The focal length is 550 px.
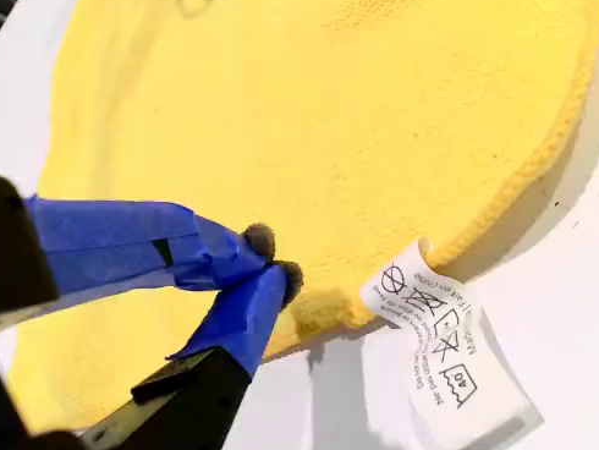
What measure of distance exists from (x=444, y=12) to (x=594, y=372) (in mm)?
105

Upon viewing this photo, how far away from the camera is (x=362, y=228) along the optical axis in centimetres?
15.7

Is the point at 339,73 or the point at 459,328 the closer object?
the point at 459,328

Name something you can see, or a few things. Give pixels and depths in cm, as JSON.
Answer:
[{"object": "white printed care label", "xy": [443, 338], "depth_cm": 13.2}]

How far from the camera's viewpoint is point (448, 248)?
0.132 meters

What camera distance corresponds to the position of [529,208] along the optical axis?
13.1 cm

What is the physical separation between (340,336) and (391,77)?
0.259ft

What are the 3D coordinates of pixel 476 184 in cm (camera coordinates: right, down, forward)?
(4.4, -1.0, 13.4)

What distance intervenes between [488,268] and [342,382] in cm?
5.3

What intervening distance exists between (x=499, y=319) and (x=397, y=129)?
6.1cm

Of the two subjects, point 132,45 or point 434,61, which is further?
point 132,45

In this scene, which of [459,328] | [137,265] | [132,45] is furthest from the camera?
[132,45]

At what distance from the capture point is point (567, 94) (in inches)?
4.85

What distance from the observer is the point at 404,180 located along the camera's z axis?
5.97 inches

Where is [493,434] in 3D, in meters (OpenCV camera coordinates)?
(0.043, 0.047, 0.123)

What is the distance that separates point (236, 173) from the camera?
20.9 cm

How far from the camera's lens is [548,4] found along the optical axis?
5.32 inches

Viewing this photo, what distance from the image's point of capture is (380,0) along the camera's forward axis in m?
0.175
